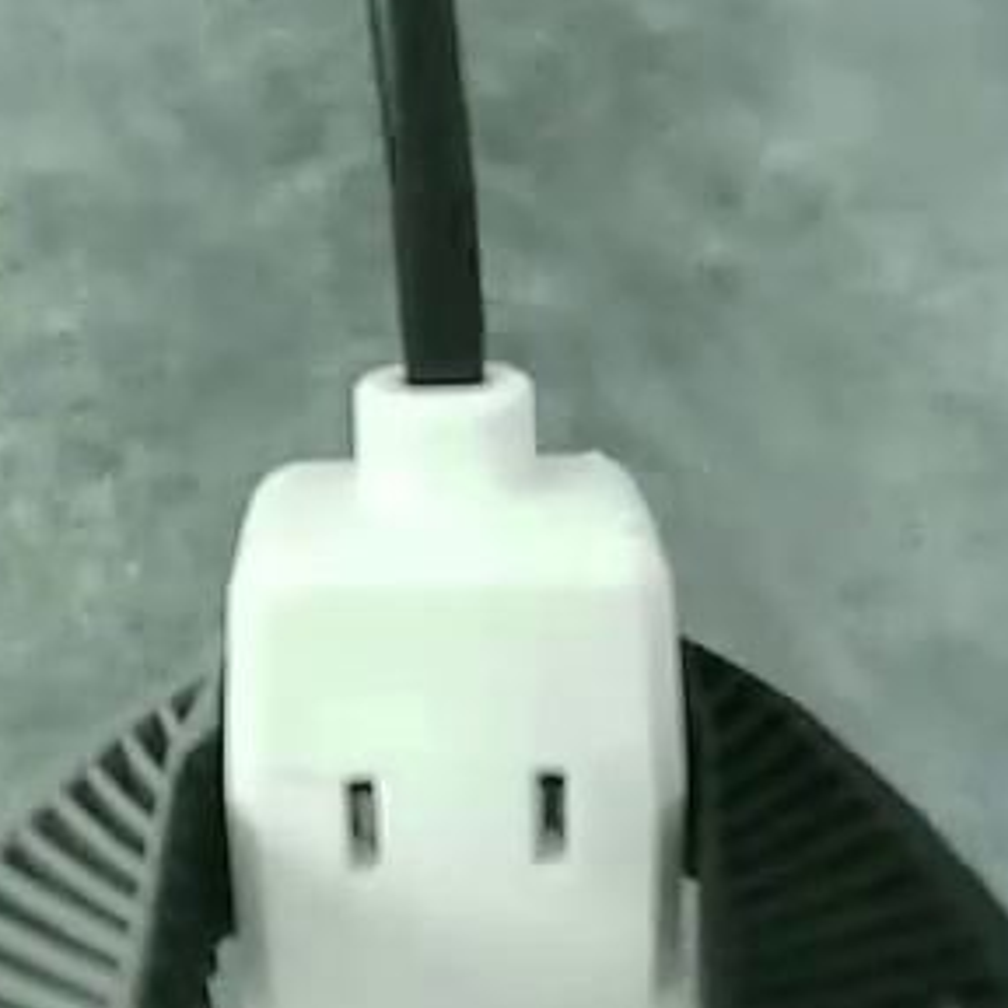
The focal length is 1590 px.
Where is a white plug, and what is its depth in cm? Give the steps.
Position in the image: (453, 677)
Edges: (229, 787), (684, 773)
Size in the image = sqrt((684 - 229)^2 + (787 - 773)^2) = 455 px
Actual size ≈ 2.7 cm
Distance = focal length * actual size / size in the image = 1590 * 2.7 / 455 = 9.4 cm
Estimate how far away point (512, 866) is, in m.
0.093
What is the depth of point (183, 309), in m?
0.141
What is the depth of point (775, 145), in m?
0.149
